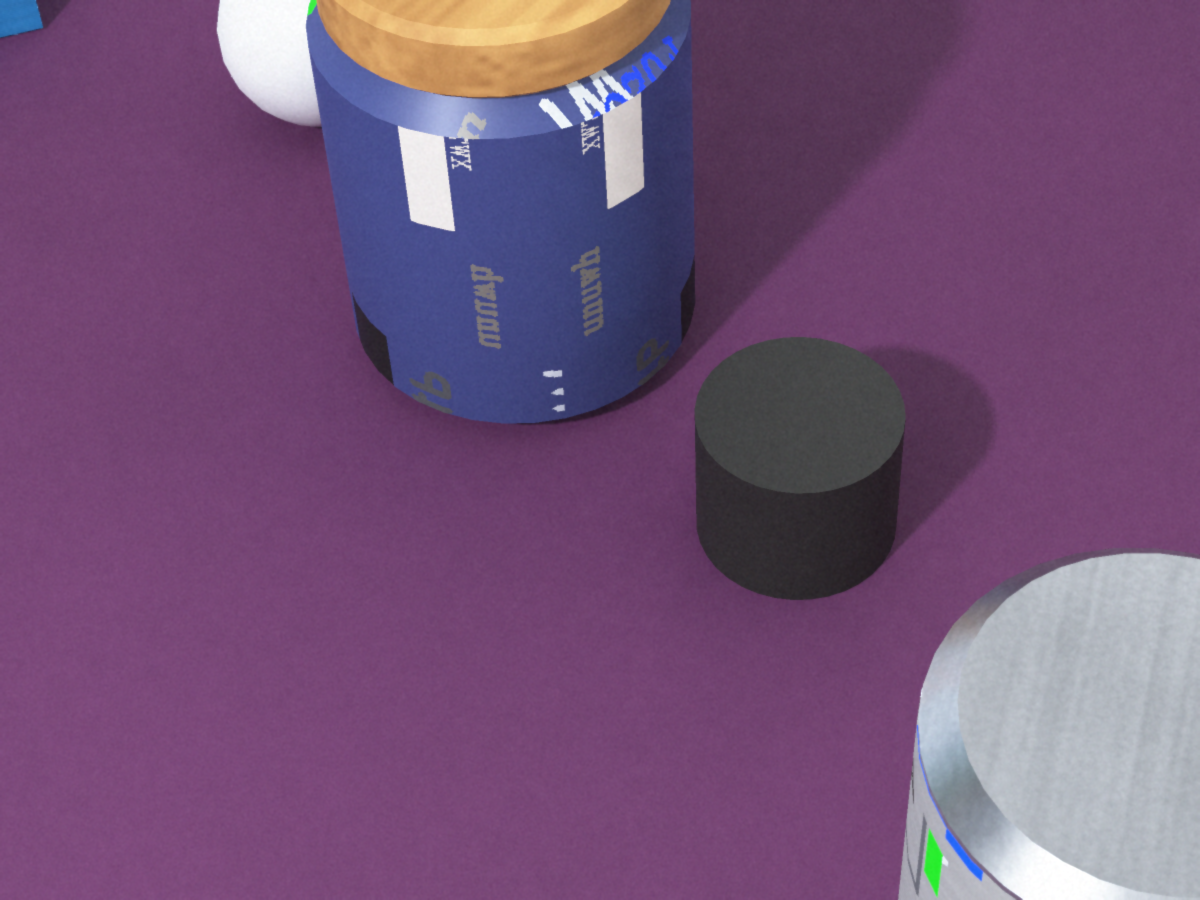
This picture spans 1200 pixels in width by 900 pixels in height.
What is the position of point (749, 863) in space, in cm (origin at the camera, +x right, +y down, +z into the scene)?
(2.5, 7.0, 39.9)

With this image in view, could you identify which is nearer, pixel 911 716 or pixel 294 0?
pixel 911 716

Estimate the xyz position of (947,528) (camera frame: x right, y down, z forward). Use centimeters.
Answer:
(6.6, 1.5, 44.5)

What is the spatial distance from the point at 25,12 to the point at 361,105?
172 millimetres

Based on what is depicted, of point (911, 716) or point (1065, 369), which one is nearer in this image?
point (911, 716)

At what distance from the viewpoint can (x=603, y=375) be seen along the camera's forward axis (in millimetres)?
455

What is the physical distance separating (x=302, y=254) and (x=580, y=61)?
0.395 feet

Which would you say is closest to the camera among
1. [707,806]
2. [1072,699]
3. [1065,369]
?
[1072,699]

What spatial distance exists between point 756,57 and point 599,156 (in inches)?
5.30

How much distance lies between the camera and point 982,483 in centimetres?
45.2

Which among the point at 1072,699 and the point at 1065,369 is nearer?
the point at 1072,699

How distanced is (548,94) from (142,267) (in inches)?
5.22

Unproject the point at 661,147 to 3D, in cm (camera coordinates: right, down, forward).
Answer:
(1.1, -5.5, 42.6)

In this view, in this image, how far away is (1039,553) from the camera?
440 mm

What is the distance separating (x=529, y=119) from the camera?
1.325ft

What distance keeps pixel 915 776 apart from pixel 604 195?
18.1cm

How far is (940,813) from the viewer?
0.833ft

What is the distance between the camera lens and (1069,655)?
26.1cm

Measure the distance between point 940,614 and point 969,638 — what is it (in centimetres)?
17.0

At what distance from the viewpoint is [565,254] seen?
427 millimetres

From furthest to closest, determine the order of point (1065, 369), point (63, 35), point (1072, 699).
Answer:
point (63, 35), point (1065, 369), point (1072, 699)

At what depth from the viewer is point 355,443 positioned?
465 millimetres

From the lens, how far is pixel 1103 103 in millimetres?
523
